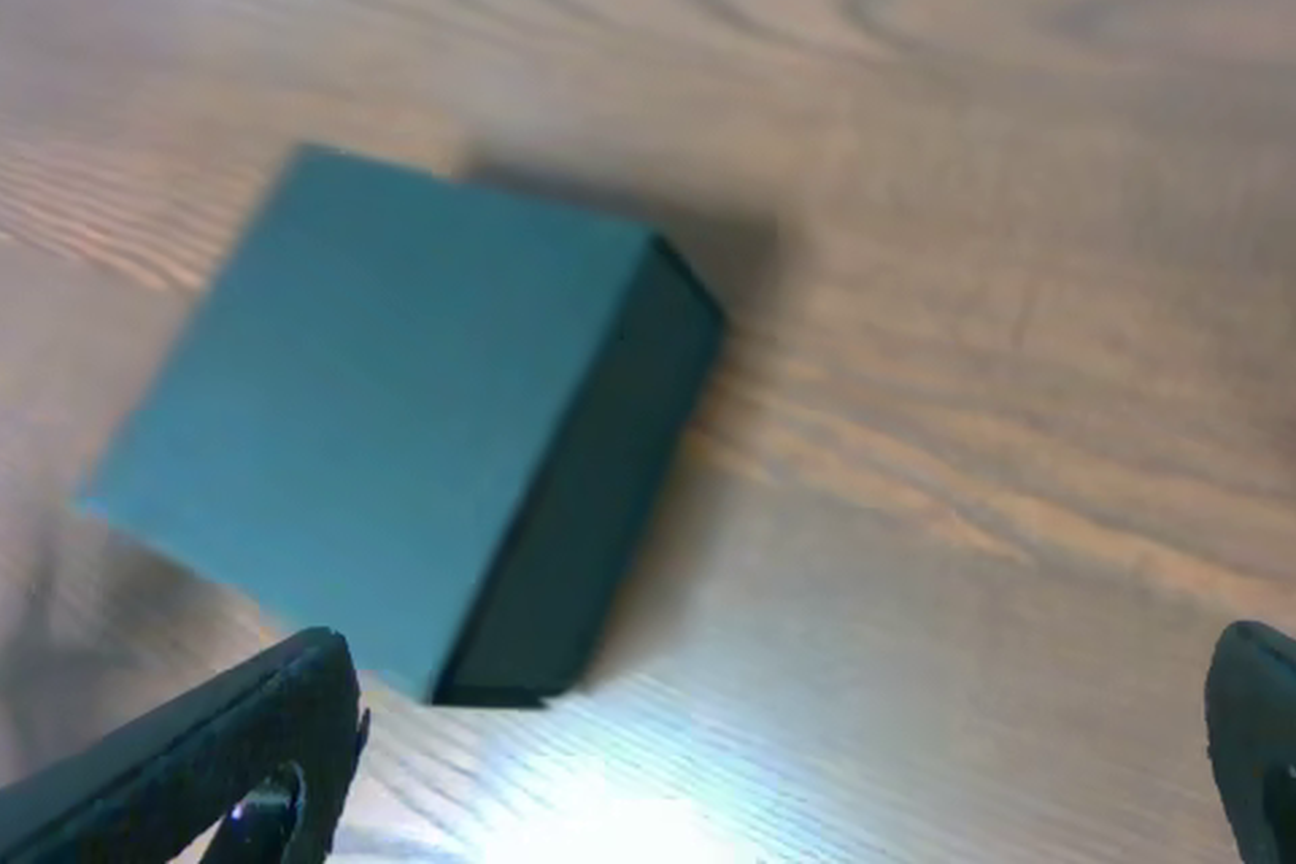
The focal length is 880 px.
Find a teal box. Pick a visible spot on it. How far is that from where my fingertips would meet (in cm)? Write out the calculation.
Where the fingertips would meet: at (767, 696), depth ≈ 9.5 cm
Teal box: at (390, 449), depth ≈ 32.2 cm
Forward = object depth - fingertip depth = 32.2 - 9.5 = 22.7 cm
Right of the fingertips ≈ -14.0 cm
Down from the fingertips ≈ -0.7 cm
Distance = √(forward² + right² + down²) = √(22.7² + (-14.0)² + (-0.7)²) = 26.7 cm
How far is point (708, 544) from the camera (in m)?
0.37
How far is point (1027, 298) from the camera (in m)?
0.36
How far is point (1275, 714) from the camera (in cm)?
8.0
